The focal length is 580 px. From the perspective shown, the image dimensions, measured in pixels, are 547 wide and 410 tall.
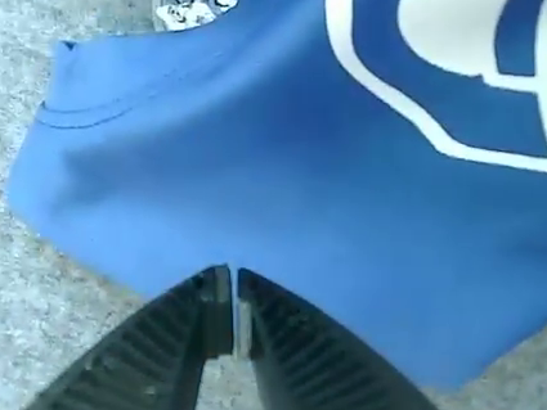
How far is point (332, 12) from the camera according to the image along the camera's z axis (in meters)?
0.116

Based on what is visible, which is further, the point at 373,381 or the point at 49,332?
the point at 49,332

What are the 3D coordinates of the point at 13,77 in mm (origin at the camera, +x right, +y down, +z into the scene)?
(-86, -42, 191)

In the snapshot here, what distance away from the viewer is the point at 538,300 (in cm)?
16.1

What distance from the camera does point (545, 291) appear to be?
160 mm

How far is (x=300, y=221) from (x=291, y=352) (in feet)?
0.207

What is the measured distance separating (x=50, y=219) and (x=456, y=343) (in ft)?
0.406

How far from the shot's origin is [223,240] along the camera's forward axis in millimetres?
167

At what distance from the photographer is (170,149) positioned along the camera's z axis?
0.148 metres

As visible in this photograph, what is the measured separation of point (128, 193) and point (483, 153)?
0.311ft

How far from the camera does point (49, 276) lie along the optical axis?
21.5cm

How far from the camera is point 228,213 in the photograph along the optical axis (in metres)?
0.164

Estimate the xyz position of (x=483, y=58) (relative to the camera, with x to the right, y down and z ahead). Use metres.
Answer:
(0.047, -0.033, 0.129)

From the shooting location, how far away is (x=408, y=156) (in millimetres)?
148

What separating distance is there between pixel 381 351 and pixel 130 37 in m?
0.114

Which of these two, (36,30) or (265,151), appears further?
(36,30)

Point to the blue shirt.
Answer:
(371, 133)

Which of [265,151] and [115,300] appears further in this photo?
[115,300]
